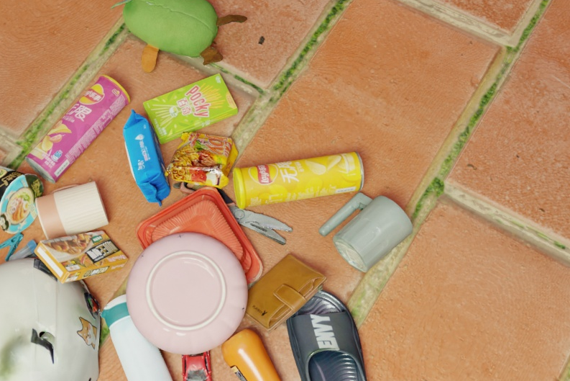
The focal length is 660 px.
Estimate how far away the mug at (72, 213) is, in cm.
114.4
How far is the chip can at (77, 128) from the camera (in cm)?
119.5
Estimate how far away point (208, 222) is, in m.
1.051
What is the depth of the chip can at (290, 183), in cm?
112.4
